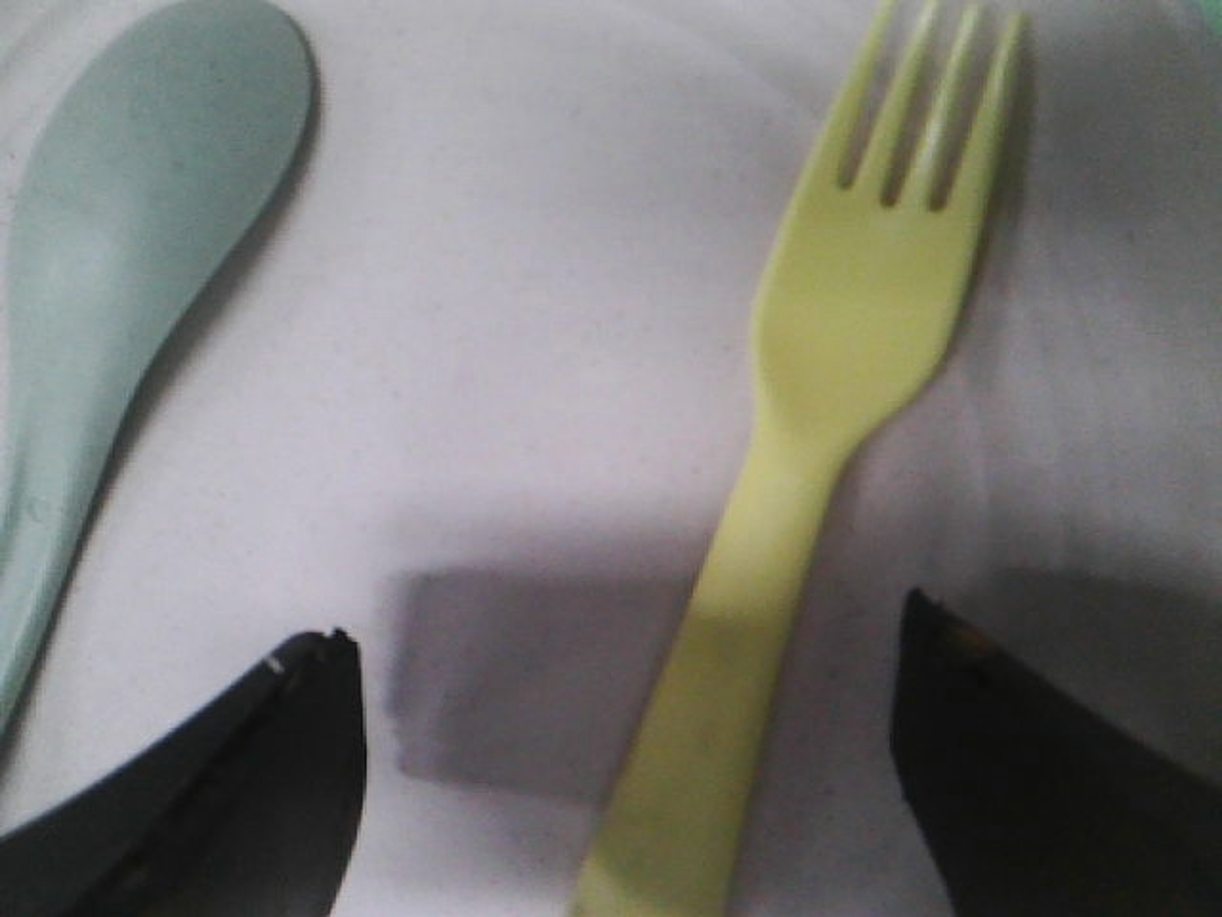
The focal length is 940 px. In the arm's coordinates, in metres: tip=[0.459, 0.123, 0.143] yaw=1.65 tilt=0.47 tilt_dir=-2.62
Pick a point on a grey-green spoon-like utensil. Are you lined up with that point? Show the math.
Grey-green spoon-like utensil: at (172, 142)
Going straight down, the gripper lands at: (650, 672)
Error right in the picture ≈ -0.063 m
Error up in the picture ≈ 0.076 m
Picture right, in the arm's axes = (cos(yaw), sin(yaw)) = (cos(1.65), sin(1.65)) = (-0.079, 0.997)
Picture up, in the arm's axes = (-sin(yaw), cos(yaw)) = (-0.997, -0.079)
Move = error right × picture right + error up × picture up = -0.063 × (-0.079, 0.997) + 0.076 × (-0.997, -0.079) = (-0.071, -0.069) m
Goal = tip + move = (0.459, 0.123) + (-0.071, -0.069) = (0.388, 0.054) m
Length of the move = √((-0.071)² + (-0.069)²) = 0.099 m
Lined up (within 0.02 m)? 0.099 ≥ 0.02, so no
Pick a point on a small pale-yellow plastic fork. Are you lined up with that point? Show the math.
Small pale-yellow plastic fork: at (867, 272)
Going straight down, the gripper lands at: (650, 672)
Error right in the picture ≈ 0.031 m
Error up in the picture ≈ 0.053 m
Picture right, in the arm's axes = (cos(yaw), sin(yaw)) = (cos(1.65), sin(1.65)) = (-0.079, 0.997)
Picture up, in the arm's axes = (-sin(yaw), cos(yaw)) = (-0.997, -0.079)
Move = error right × picture right + error up × picture up = 0.031 × (-0.079, 0.997) + 0.053 × (-0.997, -0.079) = (-0.055, 0.027) m
Goal = tip + move = (0.459, 0.123) + (-0.055, 0.027) = (0.404, 0.150) m
Length of the move = √((-0.055)² + 0.027²) = 0.061 m
Lined up (within 0.02 m)? 0.061 ≥ 0.02, so no
